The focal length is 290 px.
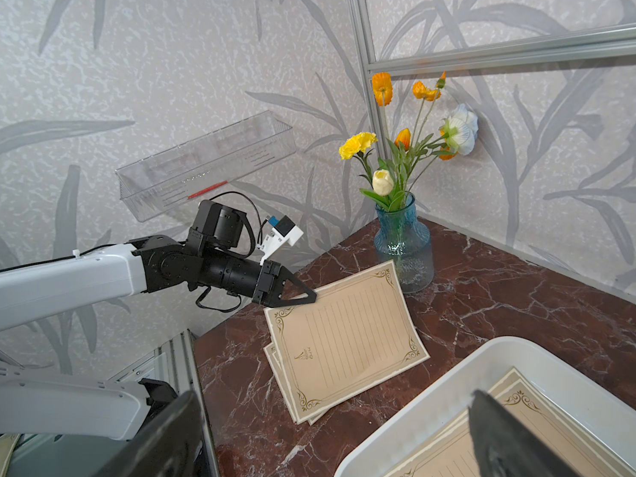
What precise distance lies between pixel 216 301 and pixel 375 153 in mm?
621

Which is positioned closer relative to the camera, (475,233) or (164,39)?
(164,39)

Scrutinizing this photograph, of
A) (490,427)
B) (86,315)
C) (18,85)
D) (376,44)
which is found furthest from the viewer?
(376,44)

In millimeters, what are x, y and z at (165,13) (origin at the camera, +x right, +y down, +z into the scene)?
(-287, -400, 563)

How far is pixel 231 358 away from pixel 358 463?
0.38 m

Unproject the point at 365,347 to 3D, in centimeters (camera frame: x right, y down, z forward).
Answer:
(8.9, 18.7, 52.7)

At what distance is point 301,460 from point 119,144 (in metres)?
0.64

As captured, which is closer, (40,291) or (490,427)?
(490,427)

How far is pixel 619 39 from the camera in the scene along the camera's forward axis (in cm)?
35.3

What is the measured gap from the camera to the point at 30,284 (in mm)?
310

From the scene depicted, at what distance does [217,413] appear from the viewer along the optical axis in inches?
22.53

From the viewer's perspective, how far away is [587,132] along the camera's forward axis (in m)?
0.45

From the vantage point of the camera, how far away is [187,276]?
42.8cm

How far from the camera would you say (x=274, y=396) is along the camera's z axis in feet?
1.83

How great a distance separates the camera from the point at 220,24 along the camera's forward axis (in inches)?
23.93

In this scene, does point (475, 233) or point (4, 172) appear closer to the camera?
point (4, 172)

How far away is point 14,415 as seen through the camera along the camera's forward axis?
0.33m

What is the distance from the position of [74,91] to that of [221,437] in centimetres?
63.9

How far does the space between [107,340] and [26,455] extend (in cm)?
24.6

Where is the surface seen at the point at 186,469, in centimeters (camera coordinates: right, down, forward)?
(-3.9, 6.4, 8.8)

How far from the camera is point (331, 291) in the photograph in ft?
1.71

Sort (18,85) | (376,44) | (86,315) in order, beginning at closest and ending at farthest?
(18,85) → (86,315) → (376,44)

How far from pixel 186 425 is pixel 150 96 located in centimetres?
66.8
